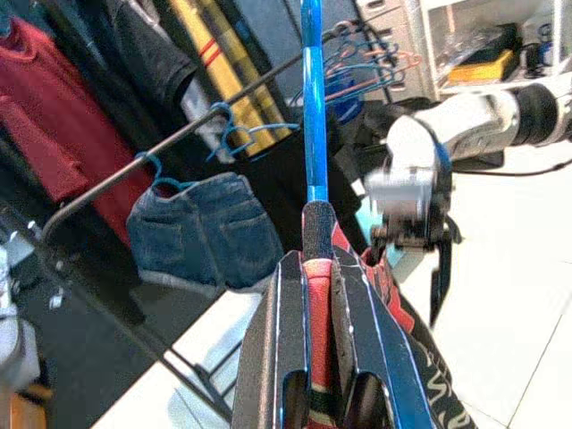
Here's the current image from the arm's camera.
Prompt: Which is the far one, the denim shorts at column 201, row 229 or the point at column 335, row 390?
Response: denim shorts at column 201, row 229

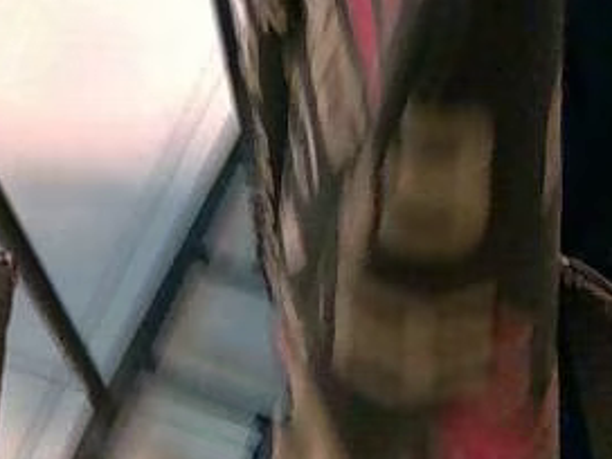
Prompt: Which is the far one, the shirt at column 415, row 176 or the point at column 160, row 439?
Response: point at column 160, row 439

